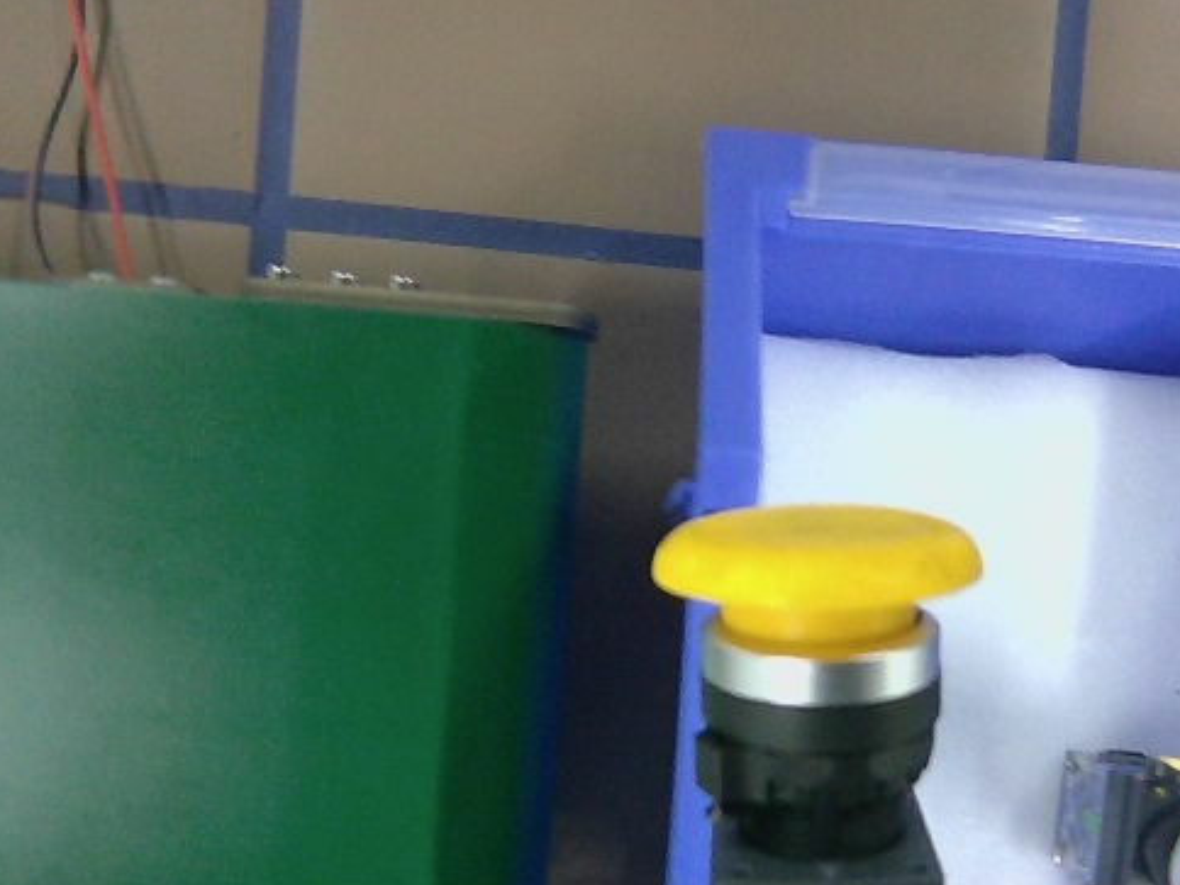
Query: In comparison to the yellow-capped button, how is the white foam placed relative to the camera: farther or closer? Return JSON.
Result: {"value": "farther"}
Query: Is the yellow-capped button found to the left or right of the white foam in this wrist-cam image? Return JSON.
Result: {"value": "left"}
